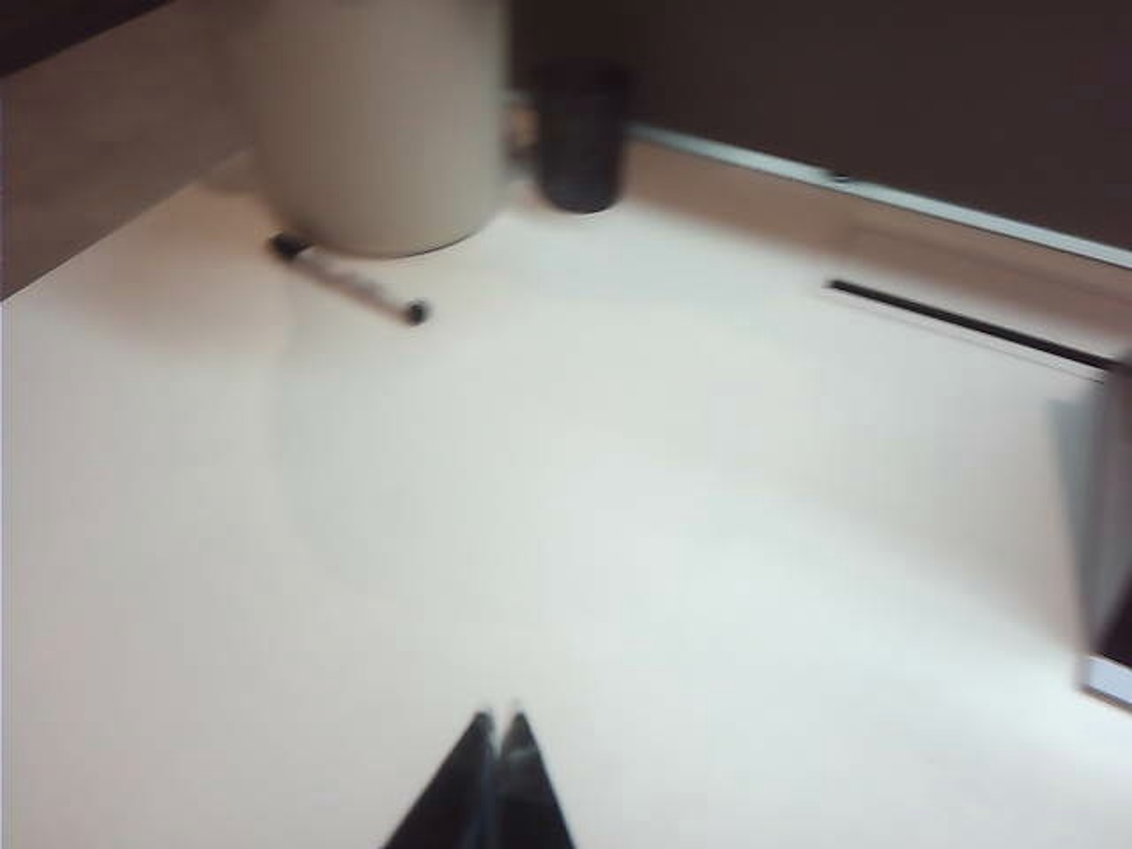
the black cup at pixel x=579, y=92 measured width: 68 mm
foreground pick, the white ribbed container at pixel x=372, y=98 vs the black cup at pixel x=579, y=92: the white ribbed container
true length of the black cup at pixel x=579, y=92: 120 mm
